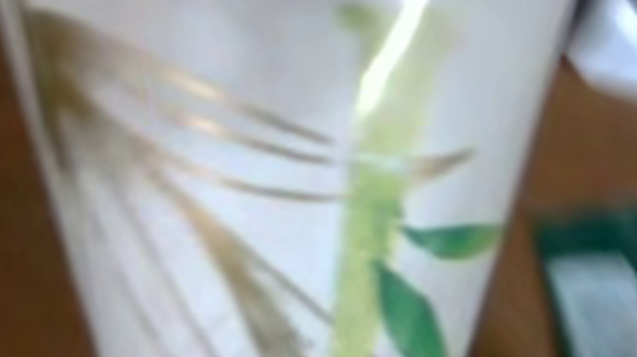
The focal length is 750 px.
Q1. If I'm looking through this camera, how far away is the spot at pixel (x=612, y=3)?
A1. about 495 millimeters

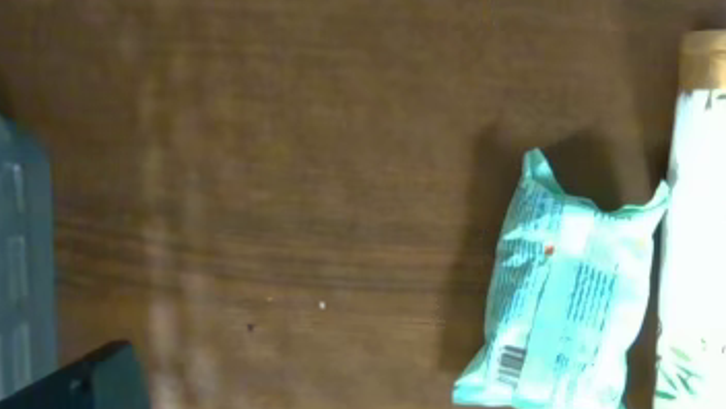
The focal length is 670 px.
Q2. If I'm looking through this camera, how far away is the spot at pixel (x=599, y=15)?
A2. about 326 millimeters

